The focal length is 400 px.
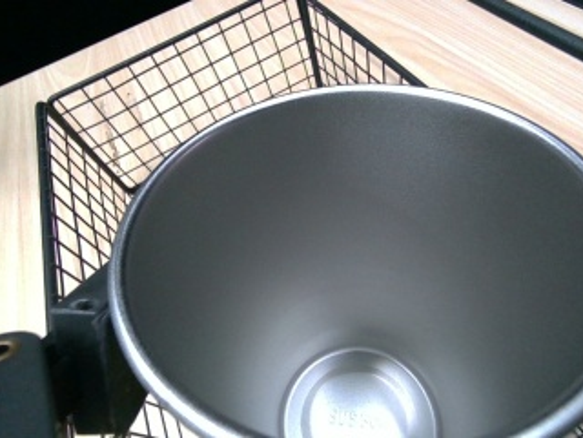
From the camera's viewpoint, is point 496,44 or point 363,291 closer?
point 363,291

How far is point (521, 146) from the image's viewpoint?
2.87 inches

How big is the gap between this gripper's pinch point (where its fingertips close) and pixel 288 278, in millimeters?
18

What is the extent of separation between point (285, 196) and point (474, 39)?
25.2cm

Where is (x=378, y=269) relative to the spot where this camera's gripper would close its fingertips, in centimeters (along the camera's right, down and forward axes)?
(1.0, 0.7, -0.8)

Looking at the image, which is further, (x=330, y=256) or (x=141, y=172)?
(x=141, y=172)

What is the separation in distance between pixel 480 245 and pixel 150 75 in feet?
1.088

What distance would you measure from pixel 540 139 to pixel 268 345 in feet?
0.255

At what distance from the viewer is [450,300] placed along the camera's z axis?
0.095 meters

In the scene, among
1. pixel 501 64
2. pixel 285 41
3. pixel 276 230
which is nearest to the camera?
pixel 276 230

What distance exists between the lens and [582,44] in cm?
8.3

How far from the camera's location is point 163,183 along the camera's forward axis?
7.7 cm

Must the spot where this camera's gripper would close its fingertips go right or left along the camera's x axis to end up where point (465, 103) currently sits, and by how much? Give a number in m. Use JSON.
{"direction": "right", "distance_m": 0.022}

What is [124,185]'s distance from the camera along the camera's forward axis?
258 millimetres

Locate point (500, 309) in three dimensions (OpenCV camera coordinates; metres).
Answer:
(0.045, 0.020, 0.084)

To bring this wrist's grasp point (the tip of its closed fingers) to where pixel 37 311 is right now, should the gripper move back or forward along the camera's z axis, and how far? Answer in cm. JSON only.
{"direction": "forward", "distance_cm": 11.4}

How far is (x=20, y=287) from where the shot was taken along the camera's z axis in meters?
0.240

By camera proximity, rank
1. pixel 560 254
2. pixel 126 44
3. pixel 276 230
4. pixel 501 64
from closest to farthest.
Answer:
pixel 560 254, pixel 276 230, pixel 501 64, pixel 126 44

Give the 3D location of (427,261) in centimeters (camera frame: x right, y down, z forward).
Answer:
(3.4, 1.1, 9.7)

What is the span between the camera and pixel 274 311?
104mm

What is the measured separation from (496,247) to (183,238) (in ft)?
0.215

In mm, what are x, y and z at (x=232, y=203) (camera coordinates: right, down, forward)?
(-13, -3, 89)

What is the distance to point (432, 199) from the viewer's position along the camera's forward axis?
89 millimetres

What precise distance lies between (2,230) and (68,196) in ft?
0.158

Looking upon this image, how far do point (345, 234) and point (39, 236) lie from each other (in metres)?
0.240

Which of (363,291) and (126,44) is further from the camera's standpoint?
(126,44)

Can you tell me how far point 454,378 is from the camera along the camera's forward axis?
0.097 metres
